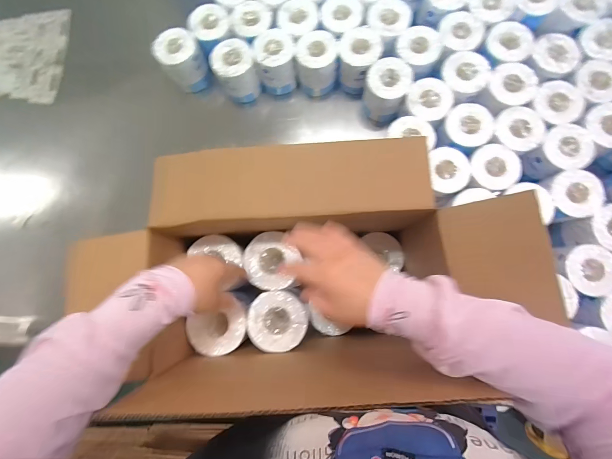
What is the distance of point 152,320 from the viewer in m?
0.307

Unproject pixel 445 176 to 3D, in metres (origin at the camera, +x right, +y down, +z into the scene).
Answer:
(0.293, -0.111, 0.622)

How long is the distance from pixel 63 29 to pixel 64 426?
112.5 centimetres

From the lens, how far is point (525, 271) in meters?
0.325

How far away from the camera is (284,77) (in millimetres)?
738

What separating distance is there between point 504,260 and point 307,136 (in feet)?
1.866

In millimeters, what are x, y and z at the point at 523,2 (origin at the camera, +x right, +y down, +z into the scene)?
(487, -509, 662)

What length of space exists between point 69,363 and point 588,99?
978 mm

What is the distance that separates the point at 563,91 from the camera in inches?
24.26

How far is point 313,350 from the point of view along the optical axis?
495 mm

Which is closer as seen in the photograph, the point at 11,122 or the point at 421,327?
the point at 421,327

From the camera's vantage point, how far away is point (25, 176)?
82.3 centimetres

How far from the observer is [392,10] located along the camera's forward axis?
0.678m

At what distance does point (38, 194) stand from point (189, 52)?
0.601 meters

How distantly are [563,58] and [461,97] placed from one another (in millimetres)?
218

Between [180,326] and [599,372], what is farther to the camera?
[180,326]

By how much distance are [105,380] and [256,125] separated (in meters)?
0.749

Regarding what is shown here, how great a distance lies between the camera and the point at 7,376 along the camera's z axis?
25.8cm

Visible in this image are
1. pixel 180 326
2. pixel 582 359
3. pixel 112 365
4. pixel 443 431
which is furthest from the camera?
pixel 180 326

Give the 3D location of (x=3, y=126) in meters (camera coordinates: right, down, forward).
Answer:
(-0.805, -0.274, 0.787)

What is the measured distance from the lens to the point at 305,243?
369 millimetres

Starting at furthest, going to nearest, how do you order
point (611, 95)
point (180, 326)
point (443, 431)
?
point (611, 95), point (180, 326), point (443, 431)

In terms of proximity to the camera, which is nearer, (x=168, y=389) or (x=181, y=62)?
(x=168, y=389)
